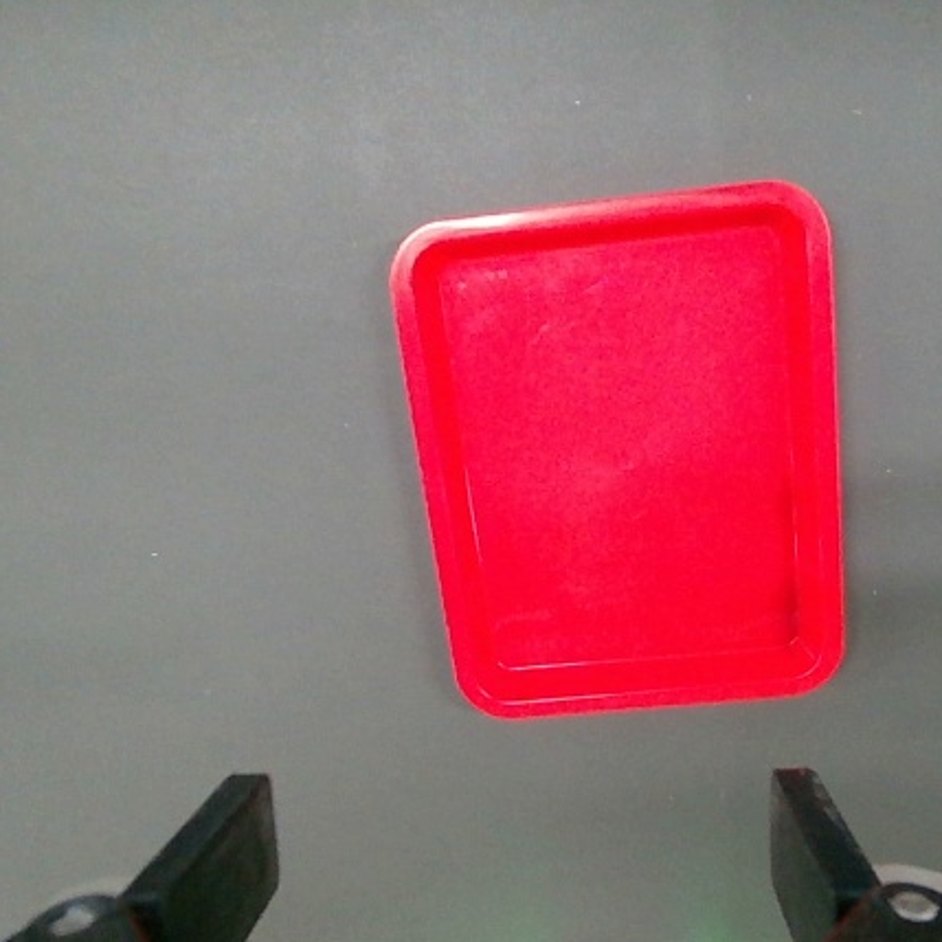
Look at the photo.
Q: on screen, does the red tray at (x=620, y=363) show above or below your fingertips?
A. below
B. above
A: B
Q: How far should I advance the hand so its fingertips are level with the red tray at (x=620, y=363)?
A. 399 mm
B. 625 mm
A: A
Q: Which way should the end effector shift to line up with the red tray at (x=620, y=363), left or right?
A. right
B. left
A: A
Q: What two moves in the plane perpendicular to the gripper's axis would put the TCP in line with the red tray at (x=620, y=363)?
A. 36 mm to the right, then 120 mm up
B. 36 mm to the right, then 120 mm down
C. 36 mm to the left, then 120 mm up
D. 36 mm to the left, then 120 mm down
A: A
